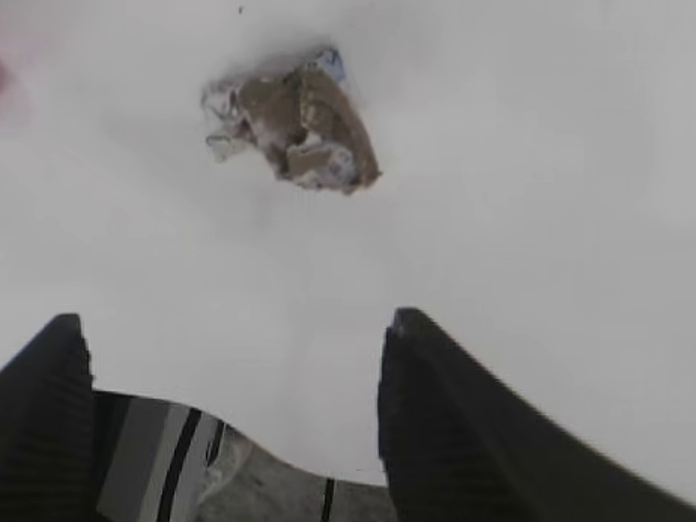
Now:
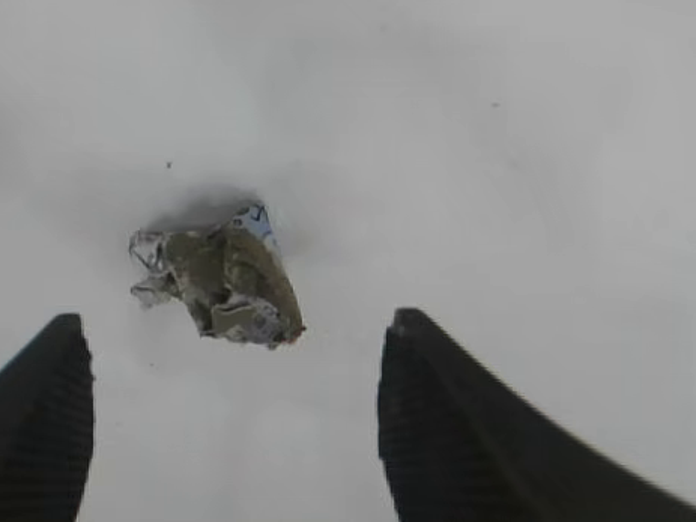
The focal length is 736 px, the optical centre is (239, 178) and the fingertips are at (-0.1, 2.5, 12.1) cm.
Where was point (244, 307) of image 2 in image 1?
[320, 149]
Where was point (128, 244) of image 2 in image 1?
[201, 97]
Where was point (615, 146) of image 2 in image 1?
out of view
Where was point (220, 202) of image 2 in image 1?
[293, 47]
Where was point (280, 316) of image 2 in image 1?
[356, 160]
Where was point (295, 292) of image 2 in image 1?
[370, 138]
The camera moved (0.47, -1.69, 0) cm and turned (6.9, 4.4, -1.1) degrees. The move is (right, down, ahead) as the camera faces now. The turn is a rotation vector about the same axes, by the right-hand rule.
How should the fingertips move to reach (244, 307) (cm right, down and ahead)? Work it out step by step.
In image 1: (320, 149)
Lens distortion: small
Corrected for the turn = (320, 149) rotated by (-6.9, -4.4, 1.1) degrees = (263, 239)
Disparity in y = 239 − 307 = -68 px
Pixels from centre = 239 − 178 = 61 px
Depth = (focal length × move down − pixels from centre × move ahead) ÷ disparity = (736 × (-1.69) − 61 × 0) ÷ (-68) = (-1243.84 − 0) ÷ (-68) = -1243.84 ÷ (-68) = 18.3 cm
Right of the camera = (x − centre x) × depth ÷ focal length = (244 − 239) × 18.3 ÷ 736 = 0.1 cm
Down from the camera = (y − centre y) × depth ÷ focal length = (307 − 178) × 18.3 ÷ 736 = 3.2 cm
Offset = (right, down, depth) − fingertips = (0.1, 3.2, 18.3) − (-0.1, 2.5, 12.1) = (0.2, 0.7, 6.2) cm
Between the fingers? no
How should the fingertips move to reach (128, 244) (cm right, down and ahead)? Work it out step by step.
In image 1: (201, 97)
Lens distortion: small
Corrected for the turn = (201, 97) rotated by (-6.9, -4.4, 1.1) degrees = (145, 184)
Disparity in y = 184 − 244 = -60 px
Pixels from centre = 184 − 178 = 6 px
Depth = (focal length × move down − pixels from centre × move ahead) ÷ disparity = (736 × (-1.69) − 6 × 0) ÷ (-60) = (-1243.84 − 0) ÷ (-60) = -1243.84 ÷ (-60) = 20.7 cm
Right of the camera = (x − centre x) × depth ÷ focal length = (128 − 239) × 20.7 ÷ 736 = -3.1 cm
Down from the camera = (y − centre y) × depth ÷ focal length = (244 − 178) × 20.7 ÷ 736 = 1.9 cm
Offset = (right, down, depth) − fingertips = (-3.1, 1.9, 20.7) − (-0.1, 2.5, 12.1) = (-3.0, -0.6, 8.6) cm
Between the fingers? no
